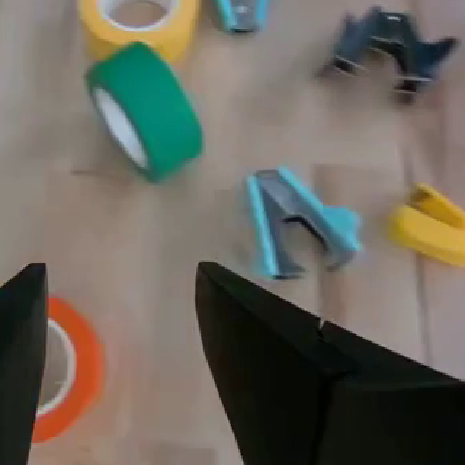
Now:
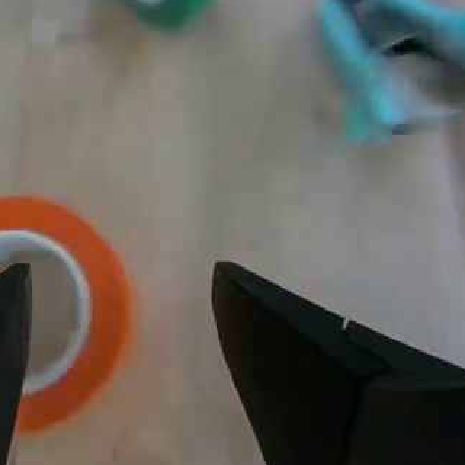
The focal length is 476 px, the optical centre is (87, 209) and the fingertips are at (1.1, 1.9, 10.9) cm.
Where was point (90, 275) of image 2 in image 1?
[76, 345]
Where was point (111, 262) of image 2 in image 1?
[92, 338]
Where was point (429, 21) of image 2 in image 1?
[308, 206]
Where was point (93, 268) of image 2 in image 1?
[79, 341]
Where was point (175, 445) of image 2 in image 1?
[121, 461]
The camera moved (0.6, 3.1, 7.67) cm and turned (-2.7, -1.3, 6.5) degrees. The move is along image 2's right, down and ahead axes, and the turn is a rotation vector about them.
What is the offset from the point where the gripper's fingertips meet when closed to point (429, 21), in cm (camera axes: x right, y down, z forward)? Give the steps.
Match in image 1: (308, 206)
Lens distortion: small
With the camera's turn undone = (308, 206) rotated by (2.7, 1.3, -6.5) degrees = (319, 157)
Parallax in y = 157 - 21 = 136 px
Pixels from centre = 157 - 209 = -52 px
Depth = (focal length × move down - pixels from centre × move ahead) / parallax = (476 × 3.1 - (-52) × 7.67) / 136 = (1475.6 - (-398.84)) / 136 = 1874.44 / 136 = 13.8 cm
Right of the camera ≈ 10.1 cm
Down from the camera ≈ -5.5 cm
From the fingertips = (right, down, depth) - fingertips = (10.1, -5.5, 13.8) - (1.1, 1.9, 10.9) = (9.0, -7.4, 2.9) cm
Is that point where the fingertips would close? no
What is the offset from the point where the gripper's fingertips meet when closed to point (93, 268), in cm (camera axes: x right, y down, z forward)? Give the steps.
Match in image 1: (79, 341)
Lens distortion: small
With the camera's turn undone = (79, 341) rotated by (2.7, 1.3, -6.5) degrees = (103, 317)
Parallax in y = 317 - 268 = 49 px
Pixels from centre = 317 - 209 = 108 px
Depth = (focal length × move down - pixels from centre × move ahead) / parallax = (476 × 3.1 - 108 × 7.67) / 49 = (1475.6 - 828.36) / 49 = 647.24 / 49 = 13.2 cm
Right of the camera = (x - centre x) × depth / focal length = (93 - 87) × 13.2 / 476 = 0.2 cm
Down from the camera = (y - centre y) × depth / focal length = (268 - 209) × 13.2 / 476 = 1.6 cm
From the fingertips = (right, down, depth) - fingertips = (0.2, 1.6, 13.2) - (1.1, 1.9, 10.9) = (-0.9, -0.3, 2.3) cm
Is that point where the fingertips would close? no
